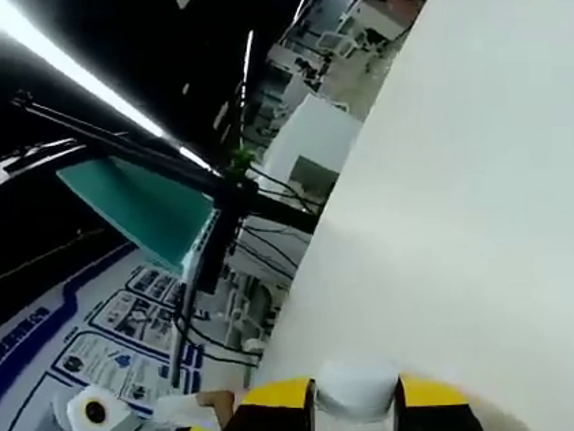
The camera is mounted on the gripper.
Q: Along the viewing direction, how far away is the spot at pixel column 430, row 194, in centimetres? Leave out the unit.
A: 19.4
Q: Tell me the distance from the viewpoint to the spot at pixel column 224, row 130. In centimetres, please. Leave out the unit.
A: 546.5
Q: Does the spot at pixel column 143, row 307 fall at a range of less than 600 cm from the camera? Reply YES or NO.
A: YES
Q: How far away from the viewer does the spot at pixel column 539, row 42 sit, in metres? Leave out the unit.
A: 0.120
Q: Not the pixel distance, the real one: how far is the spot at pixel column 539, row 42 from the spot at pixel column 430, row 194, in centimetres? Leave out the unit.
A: 15.6
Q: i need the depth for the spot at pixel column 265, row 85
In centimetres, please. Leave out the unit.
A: 523.4
